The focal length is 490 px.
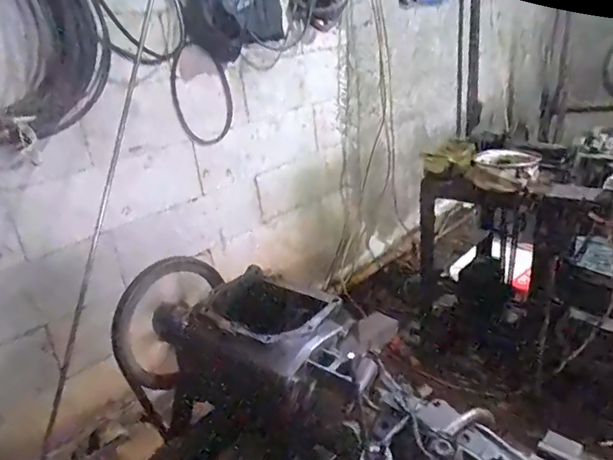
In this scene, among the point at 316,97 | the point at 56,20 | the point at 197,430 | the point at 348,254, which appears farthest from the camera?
the point at 348,254

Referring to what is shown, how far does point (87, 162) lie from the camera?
4.299 feet

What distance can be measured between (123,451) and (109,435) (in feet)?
0.64

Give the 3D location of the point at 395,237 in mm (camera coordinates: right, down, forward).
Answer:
(452, 38, 2521)

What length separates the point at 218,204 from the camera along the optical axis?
172.3cm

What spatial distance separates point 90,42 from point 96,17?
63 mm

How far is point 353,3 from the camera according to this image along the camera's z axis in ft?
6.44

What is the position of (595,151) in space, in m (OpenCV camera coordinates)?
(0.802, -0.218, 1.402)

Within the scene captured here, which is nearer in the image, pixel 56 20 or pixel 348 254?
pixel 56 20

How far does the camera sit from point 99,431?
59.65 inches

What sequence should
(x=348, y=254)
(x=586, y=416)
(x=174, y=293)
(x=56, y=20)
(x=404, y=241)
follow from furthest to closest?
1. (x=404, y=241)
2. (x=348, y=254)
3. (x=586, y=416)
4. (x=56, y=20)
5. (x=174, y=293)

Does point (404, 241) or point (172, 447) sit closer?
point (172, 447)

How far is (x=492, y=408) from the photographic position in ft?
5.00

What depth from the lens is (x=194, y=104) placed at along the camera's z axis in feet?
5.12

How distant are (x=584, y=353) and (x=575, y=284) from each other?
0.20m

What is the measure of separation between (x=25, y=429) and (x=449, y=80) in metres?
2.44

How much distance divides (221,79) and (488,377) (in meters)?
1.28

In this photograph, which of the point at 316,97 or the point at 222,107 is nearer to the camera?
the point at 222,107

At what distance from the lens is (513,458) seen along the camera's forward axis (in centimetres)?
50.8

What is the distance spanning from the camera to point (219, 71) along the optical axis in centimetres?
158.5

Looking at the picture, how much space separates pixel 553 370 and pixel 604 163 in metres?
0.60

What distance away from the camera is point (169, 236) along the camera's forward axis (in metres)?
1.61

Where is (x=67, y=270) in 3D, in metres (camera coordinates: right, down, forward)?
(-0.689, 0.118, 1.387)
